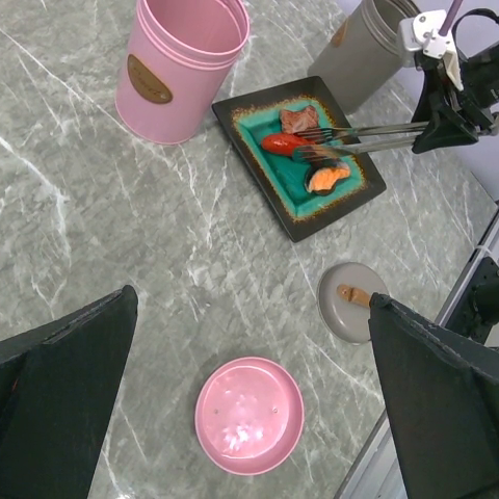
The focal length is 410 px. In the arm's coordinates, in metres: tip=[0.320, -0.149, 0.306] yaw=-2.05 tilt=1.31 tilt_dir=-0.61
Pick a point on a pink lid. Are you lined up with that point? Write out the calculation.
Pink lid: at (250, 417)
Going straight down, the gripper lands at: (127, 375)
Offset right in the image ≈ 0.128 m
Offset up in the image ≈ -0.035 m
Image right, in the arm's axes = (cos(yaw), sin(yaw)) = (cos(-2.05), sin(-2.05)) = (-0.461, -0.887)
Image up, in the arm's axes = (-sin(yaw), cos(yaw)) = (0.887, -0.461)
Move = offset right × image right + offset up × image up = 0.128 × (-0.461, -0.887) + (-0.035) × (0.887, -0.461) = (-0.090, -0.097) m
Target = tip + move = (0.320, -0.149) + (-0.090, -0.097) = (0.230, -0.246) m
Length of the move = √((-0.090)² + (-0.097)²) = 0.132 m
Lined up (within 0.02 m)? 0.132 ≥ 0.02, so no
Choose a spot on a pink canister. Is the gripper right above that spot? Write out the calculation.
Pink canister: at (181, 73)
Going straight down, the gripper lands at: (127, 375)
Offset right in the image ≈ -0.009 m (measured in the arm's xy plane; from this camera angle, the point appears right of the landing spot)
Offset up in the image ≈ 0.262 m
Image right, in the arm's axes = (cos(yaw), sin(yaw)) = (cos(-2.05), sin(-2.05)) = (-0.461, -0.887)
Image up, in the arm's axes = (-sin(yaw), cos(yaw)) = (0.887, -0.461)
Move = offset right × image right + offset up × image up = -0.009 × (-0.461, -0.887) + 0.262 × (0.887, -0.461) = (0.237, -0.113) m
Target = tip + move = (0.320, -0.149) + (0.237, -0.113) = (0.557, -0.262) m
Length of the move = √(0.237² + (-0.113)²) = 0.263 m
Lined up (within 0.02 m)? 0.263 ≥ 0.02, so no
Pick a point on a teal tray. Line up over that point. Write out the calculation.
Teal tray: at (260, 169)
Going straight down, the gripper lands at: (127, 375)
Offset right in the image ≈ 0.125 m
Offset up in the image ≈ 0.260 m
Image right, in the arm's axes = (cos(yaw), sin(yaw)) = (cos(-2.05), sin(-2.05)) = (-0.461, -0.887)
Image up, in the arm's axes = (-sin(yaw), cos(yaw)) = (0.887, -0.461)
Move = offset right × image right + offset up × image up = 0.125 × (-0.461, -0.887) + 0.260 × (0.887, -0.461) = (0.173, -0.231) m
Target = tip + move = (0.320, -0.149) + (0.173, -0.231) = (0.493, -0.380) m
Length of the move = √(0.173² + (-0.231)²) = 0.289 m
Lined up to begin with (within 0.02 m)? 0.289 ≥ 0.02, so no
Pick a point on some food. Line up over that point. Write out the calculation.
Food: at (285, 143)
Going straight down, the gripper lands at: (127, 375)
Offset right in the image ≈ 0.155 m
Offset up in the image ≈ 0.303 m
Image right, in the arm's axes = (cos(yaw), sin(yaw)) = (cos(-2.05), sin(-2.05)) = (-0.461, -0.887)
Image up, in the arm's axes = (-sin(yaw), cos(yaw)) = (0.887, -0.461)
Move = offset right × image right + offset up × image up = 0.155 × (-0.461, -0.887) + 0.303 × (0.887, -0.461) = (0.197, -0.277) m
Target = tip + move = (0.320, -0.149) + (0.197, -0.277) = (0.517, -0.426) m
Length of the move = √(0.197² + (-0.277)²) = 0.340 m
Lined up to begin with (within 0.02 m)? 0.340 ≥ 0.02, so no
